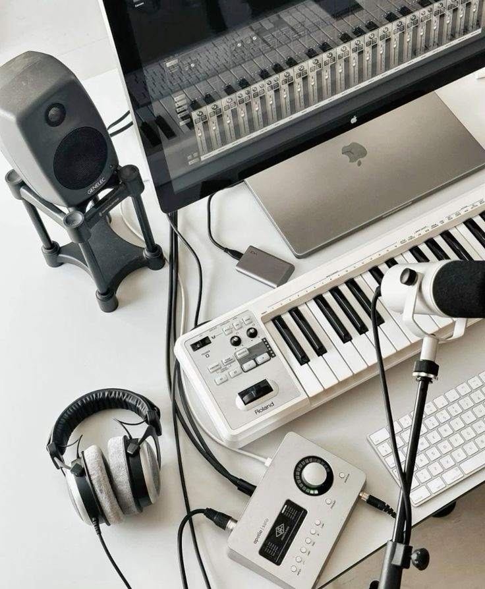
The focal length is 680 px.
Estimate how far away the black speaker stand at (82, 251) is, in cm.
98.4
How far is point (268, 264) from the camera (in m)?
1.007
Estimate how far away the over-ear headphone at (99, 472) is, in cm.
79.9
